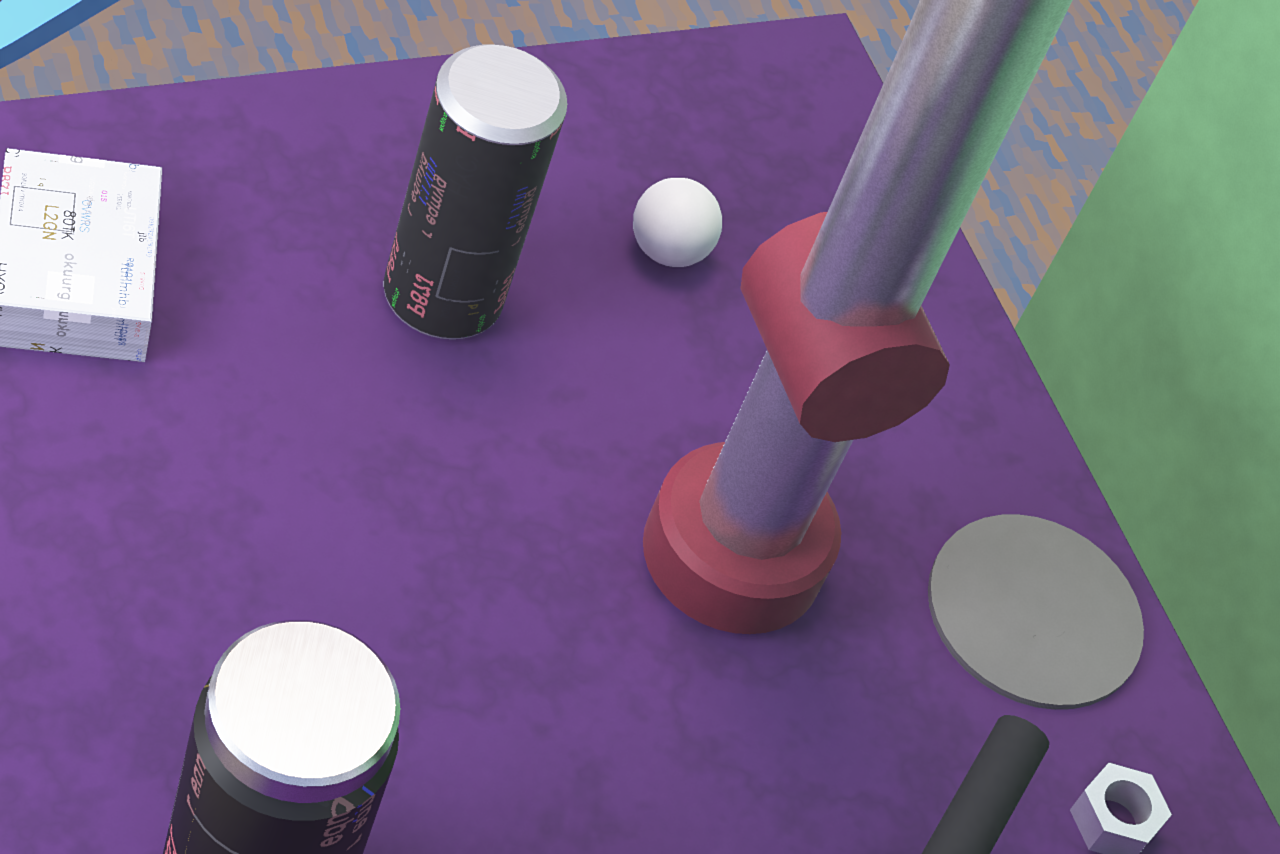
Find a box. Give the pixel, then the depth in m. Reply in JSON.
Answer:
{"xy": [77, 254], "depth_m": 1.122}

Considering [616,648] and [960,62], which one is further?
[616,648]

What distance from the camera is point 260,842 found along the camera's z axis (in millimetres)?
901

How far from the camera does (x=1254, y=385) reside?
1.50 metres

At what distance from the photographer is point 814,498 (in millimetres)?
1080

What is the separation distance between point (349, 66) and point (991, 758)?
1.491 feet

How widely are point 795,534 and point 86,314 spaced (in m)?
0.30

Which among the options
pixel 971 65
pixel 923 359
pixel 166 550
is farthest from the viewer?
pixel 166 550

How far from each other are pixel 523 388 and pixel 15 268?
0.22 m

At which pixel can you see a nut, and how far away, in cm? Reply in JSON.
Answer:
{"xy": [1127, 794], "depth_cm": 111.5}

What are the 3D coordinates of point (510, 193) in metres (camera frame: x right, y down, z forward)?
(-0.052, -0.094, 1.104)

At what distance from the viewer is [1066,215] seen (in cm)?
229.2

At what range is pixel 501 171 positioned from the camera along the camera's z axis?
3.579 feet

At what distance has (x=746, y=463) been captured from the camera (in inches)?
42.09

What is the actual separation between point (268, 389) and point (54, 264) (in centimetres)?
10.1

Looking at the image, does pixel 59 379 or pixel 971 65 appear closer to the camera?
pixel 971 65

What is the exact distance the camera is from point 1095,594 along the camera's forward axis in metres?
1.18

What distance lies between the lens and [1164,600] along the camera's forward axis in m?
1.61

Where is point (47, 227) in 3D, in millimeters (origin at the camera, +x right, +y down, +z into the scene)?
(-243, -82, 1127)
